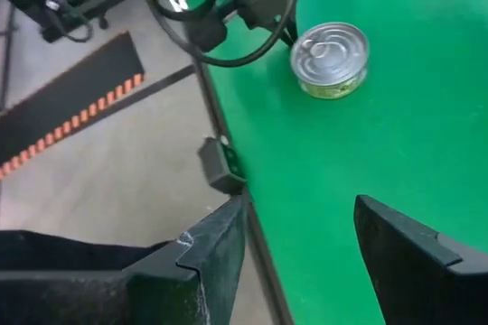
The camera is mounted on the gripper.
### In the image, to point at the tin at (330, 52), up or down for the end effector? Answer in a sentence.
In image space, the end effector points at the tin after moving up.

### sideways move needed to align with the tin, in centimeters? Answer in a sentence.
For the fingers to line up with the tin, the hand should shift 4.5cm right.

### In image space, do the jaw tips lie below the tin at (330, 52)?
Yes.

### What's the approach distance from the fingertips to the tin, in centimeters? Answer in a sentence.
Along the tool axis, the tin sits beyond the tool tip by 25.5cm.

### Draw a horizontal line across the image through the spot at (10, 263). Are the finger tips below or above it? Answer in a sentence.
In the image, the finger tips are above the spot at (10, 263).

